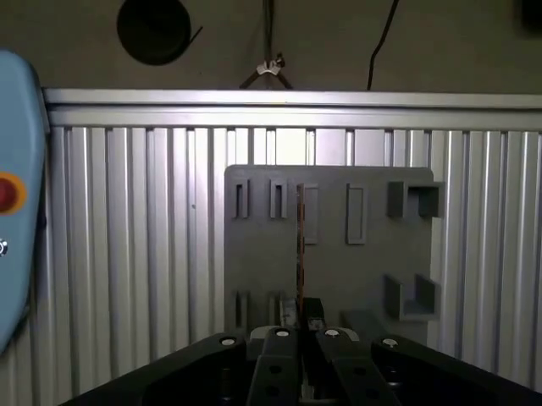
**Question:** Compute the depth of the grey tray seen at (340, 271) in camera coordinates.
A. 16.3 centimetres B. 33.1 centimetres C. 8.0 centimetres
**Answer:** B

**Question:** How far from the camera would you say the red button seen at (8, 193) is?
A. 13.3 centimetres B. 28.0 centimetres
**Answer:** B

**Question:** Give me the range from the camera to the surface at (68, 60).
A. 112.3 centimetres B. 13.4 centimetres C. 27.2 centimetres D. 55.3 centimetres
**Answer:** A

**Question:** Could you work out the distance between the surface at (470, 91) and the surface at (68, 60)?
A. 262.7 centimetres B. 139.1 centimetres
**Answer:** B

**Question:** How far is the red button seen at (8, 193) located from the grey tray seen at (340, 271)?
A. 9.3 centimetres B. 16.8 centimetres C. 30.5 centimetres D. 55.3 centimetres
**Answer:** C

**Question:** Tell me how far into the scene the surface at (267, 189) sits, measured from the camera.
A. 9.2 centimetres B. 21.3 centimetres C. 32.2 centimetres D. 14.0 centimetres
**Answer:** C

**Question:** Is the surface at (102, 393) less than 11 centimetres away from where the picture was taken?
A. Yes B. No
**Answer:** A

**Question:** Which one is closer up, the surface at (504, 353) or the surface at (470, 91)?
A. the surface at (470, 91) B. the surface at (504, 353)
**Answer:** B

